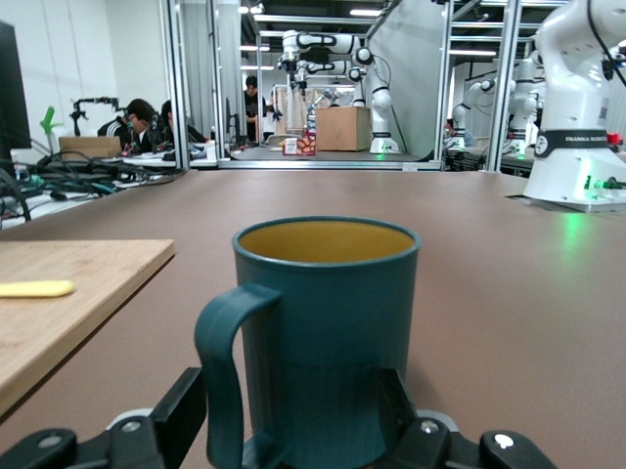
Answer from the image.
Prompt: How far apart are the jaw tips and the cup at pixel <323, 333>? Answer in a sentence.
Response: Measured at the fingertips, my distance to the cup at pixel <323, 333> is 2.3 inches.

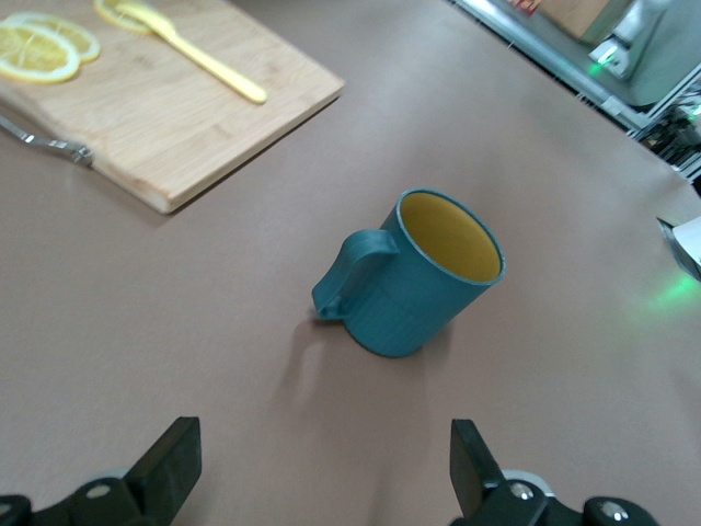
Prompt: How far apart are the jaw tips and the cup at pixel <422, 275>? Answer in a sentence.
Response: Measured at the fingertips, my distance to the cup at pixel <422, 275> is 4.3 inches.

